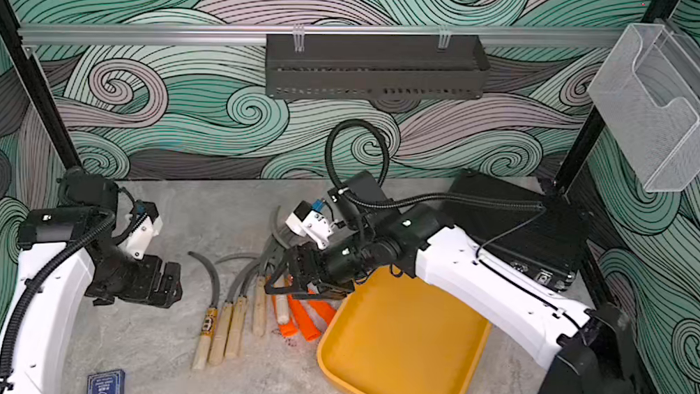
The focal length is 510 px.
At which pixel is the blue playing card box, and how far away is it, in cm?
(106, 389), 88.4 cm
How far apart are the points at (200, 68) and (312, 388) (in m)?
0.676
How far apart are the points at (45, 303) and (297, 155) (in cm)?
81.0
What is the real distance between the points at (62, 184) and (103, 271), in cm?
12.1
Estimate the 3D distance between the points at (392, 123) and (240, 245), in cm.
44.4
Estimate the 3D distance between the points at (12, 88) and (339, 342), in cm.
80.8
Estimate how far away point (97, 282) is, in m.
0.649
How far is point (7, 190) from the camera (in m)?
0.980
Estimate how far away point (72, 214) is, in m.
0.551
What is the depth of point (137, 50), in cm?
101.5
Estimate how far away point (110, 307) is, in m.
1.016
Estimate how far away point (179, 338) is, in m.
0.973
